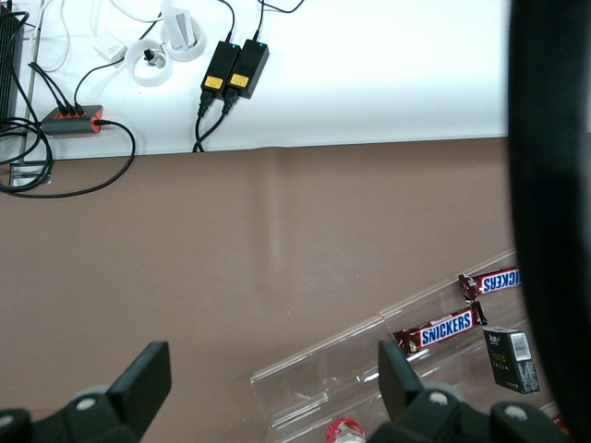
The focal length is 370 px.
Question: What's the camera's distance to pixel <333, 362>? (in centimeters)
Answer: ~55.6 centimeters

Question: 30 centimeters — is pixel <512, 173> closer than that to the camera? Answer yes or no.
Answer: No

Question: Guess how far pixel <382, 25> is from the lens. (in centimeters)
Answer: ~71.7 centimeters

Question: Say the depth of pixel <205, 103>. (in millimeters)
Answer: ~647 millimeters

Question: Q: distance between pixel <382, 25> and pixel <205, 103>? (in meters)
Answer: ~0.377 meters

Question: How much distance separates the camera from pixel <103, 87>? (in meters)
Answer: ~0.681 meters

